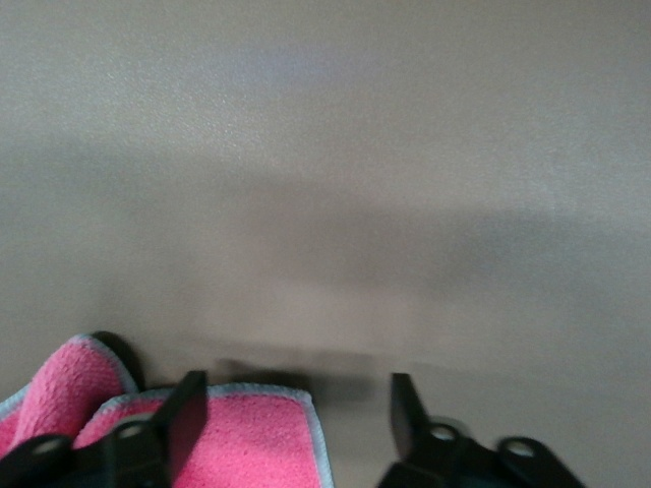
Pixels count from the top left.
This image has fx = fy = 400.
So is the towel at (x=244, y=442) left of the fingers, or right of them?
Answer:
Left.
